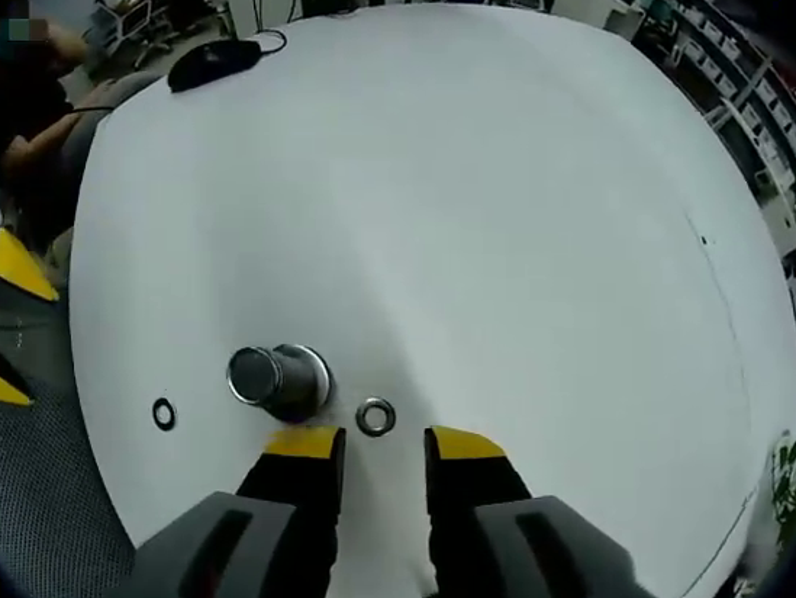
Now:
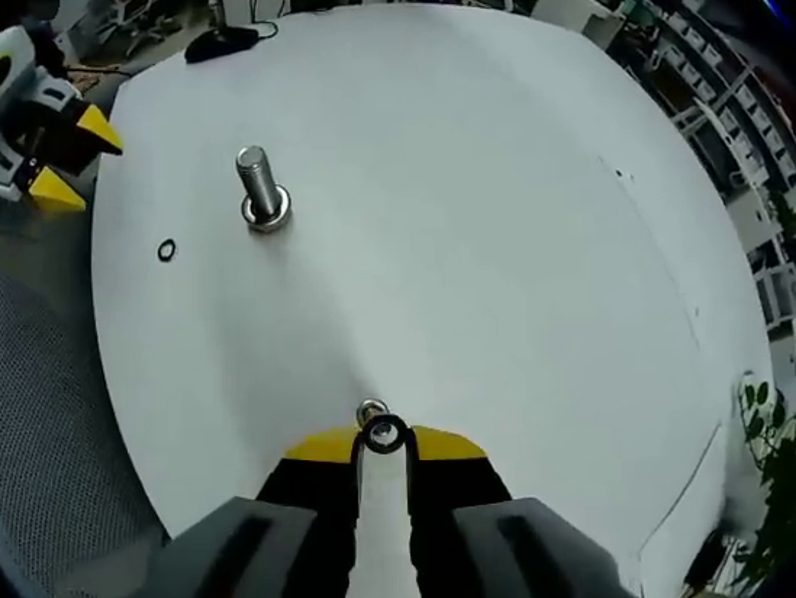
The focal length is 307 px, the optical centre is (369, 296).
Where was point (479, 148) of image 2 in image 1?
[577, 239]
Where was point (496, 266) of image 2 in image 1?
[591, 426]
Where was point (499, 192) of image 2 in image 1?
[602, 312]
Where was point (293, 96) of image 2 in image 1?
[313, 148]
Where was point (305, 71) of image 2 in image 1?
[327, 104]
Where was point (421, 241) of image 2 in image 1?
[511, 413]
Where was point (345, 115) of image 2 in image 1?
[396, 185]
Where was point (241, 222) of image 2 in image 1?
hidden
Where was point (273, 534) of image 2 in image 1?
on the gripper
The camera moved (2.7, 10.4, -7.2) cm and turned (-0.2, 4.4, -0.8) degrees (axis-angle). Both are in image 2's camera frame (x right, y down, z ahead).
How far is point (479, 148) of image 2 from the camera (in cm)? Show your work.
In image 1: (577, 239)
Lens distortion: too large to triangulate
Estimated depth ≈ 25.8 cm
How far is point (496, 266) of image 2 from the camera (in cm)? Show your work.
In image 1: (591, 426)
Lens distortion: too large to triangulate
Estimated depth ≈ 22.0 cm
